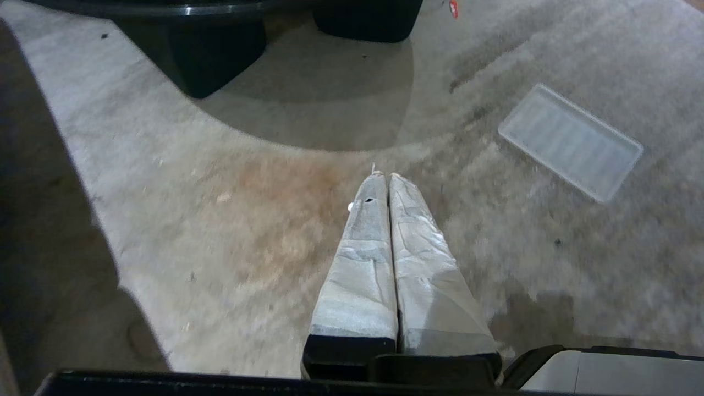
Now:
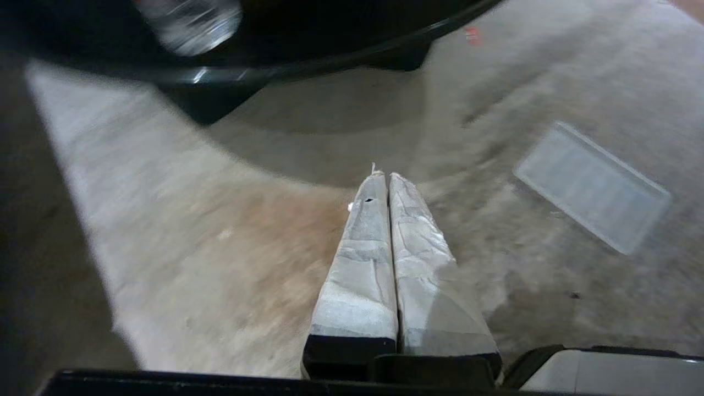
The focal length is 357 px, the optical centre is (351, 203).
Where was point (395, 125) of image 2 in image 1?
[384, 92]
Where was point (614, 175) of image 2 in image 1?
[592, 133]
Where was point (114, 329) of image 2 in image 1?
[120, 286]
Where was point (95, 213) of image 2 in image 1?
[98, 179]
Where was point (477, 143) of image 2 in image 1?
[462, 106]
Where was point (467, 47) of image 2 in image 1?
[451, 19]
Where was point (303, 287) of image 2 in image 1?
[300, 242]
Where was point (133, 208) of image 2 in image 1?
[135, 175]
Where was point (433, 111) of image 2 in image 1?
[420, 78]
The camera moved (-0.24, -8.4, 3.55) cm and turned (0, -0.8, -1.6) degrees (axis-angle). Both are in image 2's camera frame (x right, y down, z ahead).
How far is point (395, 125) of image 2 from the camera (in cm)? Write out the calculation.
In image 1: (384, 92)
Lens distortion: small
With the camera's turn undone = (384, 92) rotated by (0, 0.8, 1.6) degrees = (392, 93)
Shift in y = 93 - 125 = -32 px
Pixels from centre = 93 - 203 = -110 px
Depth = (focal length · move down - pixels from centre · move ahead) / shift = (357 · (-8.4) - (-110) · 3.55) / (-32) = (-2998.8 - (-390.5)) / (-32) = -2608.3 / (-32) = 81.5 cm
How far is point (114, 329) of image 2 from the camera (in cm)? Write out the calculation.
In image 1: (120, 286)
Lens distortion: small
With the camera's turn undone = (120, 286) rotated by (0, 0.8, 1.6) degrees = (125, 279)
Shift in y = 279 - 329 = -50 px
Pixels from centre = 279 - 203 = 76 px
Depth = (focal length · move down - pixels from centre · move ahead) / shift = (357 · (-8.4) - 76 · 3.55) / (-50) = (-2998.8 - 269.8) / (-50) = -3268.6 / (-50) = 65.4 cm
